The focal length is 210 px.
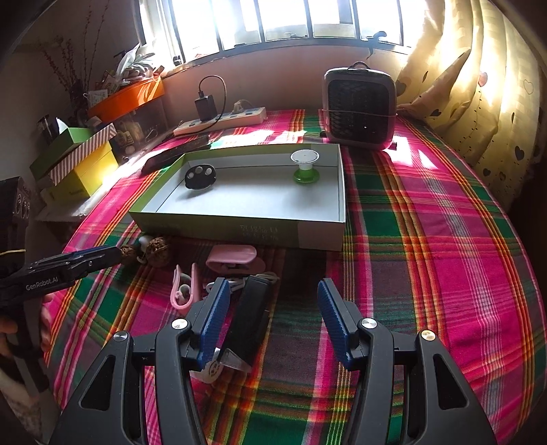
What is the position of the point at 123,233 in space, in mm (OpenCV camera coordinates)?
(-213, 6, 249)

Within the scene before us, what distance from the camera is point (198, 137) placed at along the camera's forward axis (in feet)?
1.570

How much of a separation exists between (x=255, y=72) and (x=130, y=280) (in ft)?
2.027

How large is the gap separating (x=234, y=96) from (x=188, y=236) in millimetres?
550

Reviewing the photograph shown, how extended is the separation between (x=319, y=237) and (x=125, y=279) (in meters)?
0.212

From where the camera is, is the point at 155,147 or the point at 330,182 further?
the point at 155,147

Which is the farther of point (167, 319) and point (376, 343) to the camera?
point (167, 319)

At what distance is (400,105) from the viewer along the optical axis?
16.04 inches

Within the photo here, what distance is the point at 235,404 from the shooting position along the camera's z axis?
4.08 inches

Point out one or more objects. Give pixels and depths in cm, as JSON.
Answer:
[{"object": "black case", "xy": [251, 318], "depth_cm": 12.5}, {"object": "pink clip", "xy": [236, 255], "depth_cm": 16.5}, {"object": "green box", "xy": [239, 227], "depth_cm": 18.2}, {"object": "plaid cloth", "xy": [427, 239], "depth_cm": 16.9}]

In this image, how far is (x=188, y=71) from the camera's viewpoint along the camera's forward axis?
0.511 meters

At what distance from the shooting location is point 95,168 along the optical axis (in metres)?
0.393

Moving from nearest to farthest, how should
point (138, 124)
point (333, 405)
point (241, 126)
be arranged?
point (333, 405) → point (241, 126) → point (138, 124)

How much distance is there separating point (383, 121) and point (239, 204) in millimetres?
242

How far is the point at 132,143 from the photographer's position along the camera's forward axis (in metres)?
0.530

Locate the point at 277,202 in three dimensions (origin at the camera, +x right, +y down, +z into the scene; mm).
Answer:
(7, -31, 237)

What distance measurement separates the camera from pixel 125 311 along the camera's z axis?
0.163 m

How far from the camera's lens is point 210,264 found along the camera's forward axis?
6.88 inches
